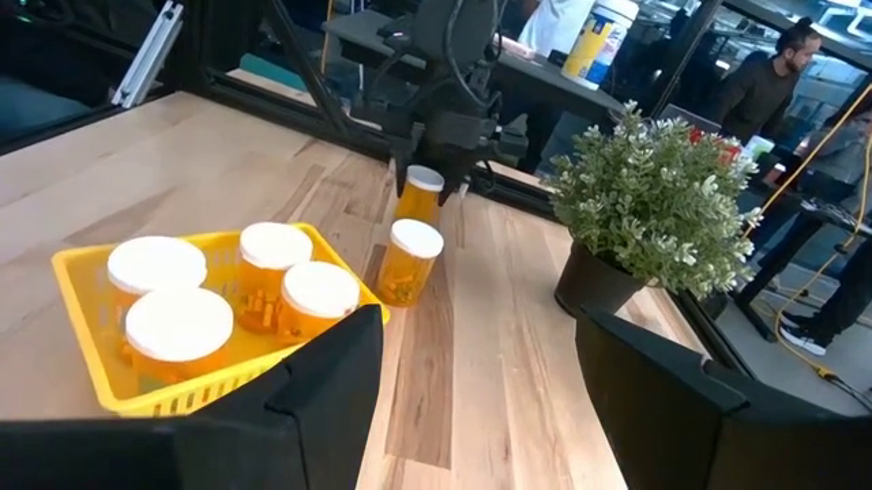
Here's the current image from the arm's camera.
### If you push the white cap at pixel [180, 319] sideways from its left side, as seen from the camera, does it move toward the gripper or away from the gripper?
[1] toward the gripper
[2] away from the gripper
1

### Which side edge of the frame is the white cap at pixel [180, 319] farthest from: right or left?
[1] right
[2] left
1

